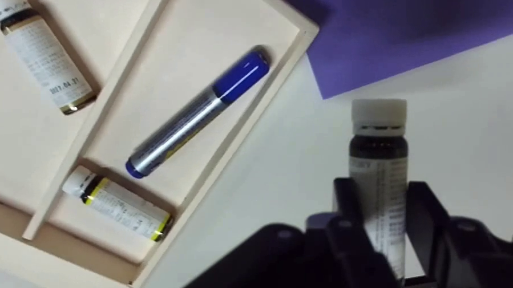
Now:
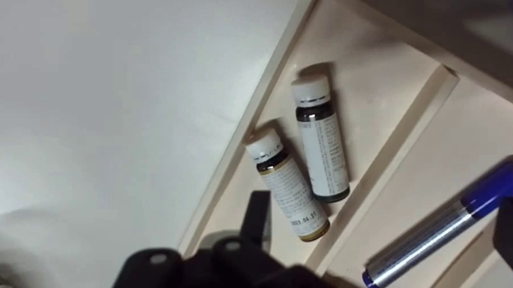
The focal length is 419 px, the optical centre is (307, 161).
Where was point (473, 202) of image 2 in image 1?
[221, 88]
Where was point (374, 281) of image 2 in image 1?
[135, 167]
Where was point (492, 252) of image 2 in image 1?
[238, 135]
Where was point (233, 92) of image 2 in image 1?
out of view
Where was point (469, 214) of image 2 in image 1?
[218, 98]
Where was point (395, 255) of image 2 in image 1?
[155, 140]
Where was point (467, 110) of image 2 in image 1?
out of view
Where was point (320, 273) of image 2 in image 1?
[79, 157]
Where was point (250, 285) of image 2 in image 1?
on the gripper
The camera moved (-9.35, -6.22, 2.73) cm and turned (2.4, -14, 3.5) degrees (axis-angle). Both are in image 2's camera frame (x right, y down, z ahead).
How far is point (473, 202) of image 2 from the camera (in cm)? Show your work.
In image 1: (221, 88)
Lens distortion: small
Corrected for the turn = (221, 88) rotated by (-2.4, 14, -3.5) degrees = (321, 109)
Parallax in x = 321 - 473 = -152 px
Pixels from centre = 321 - 307 = 14 px
Depth = (focal length × move right - pixels from centre × move ahead) / parallax = (419 × (-9.35) - 14 × 2.73) / (-152) = (-3917.65 - 38.22) / (-152) = -3955.87 / (-152) = 26.0 cm
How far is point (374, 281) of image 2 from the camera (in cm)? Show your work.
In image 1: (135, 167)
Lens distortion: small
Corrected for the turn = (135, 167) rotated by (-2.4, 14, -3.5) degrees = (247, 191)
Parallax in x = 247 - 374 = -127 px
Pixels from centre = 247 - 307 = -60 px
Depth = (focal length × move right - pixels from centre × move ahead) / parallax = (419 × (-9.35) - (-60) × 2.73) / (-127) = (-3917.65 - (-163.8)) / (-127) = -3753.85 / (-127) = 29.6 cm
